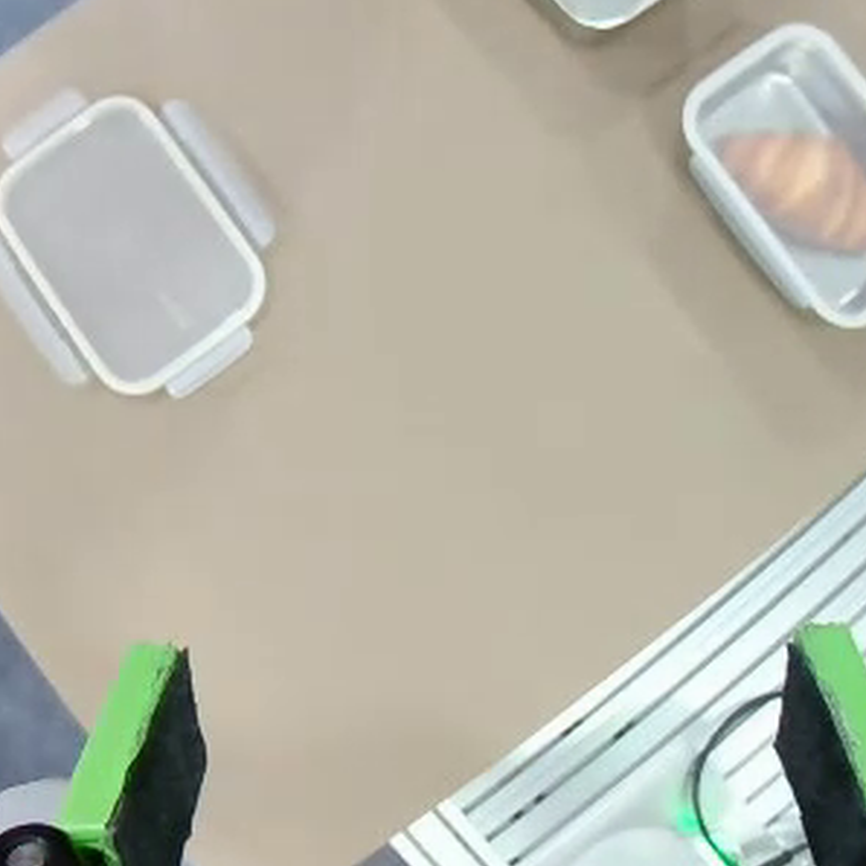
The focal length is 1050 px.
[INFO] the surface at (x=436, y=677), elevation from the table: 0.0 centimeters.
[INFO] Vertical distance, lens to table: 68.2 centimeters.
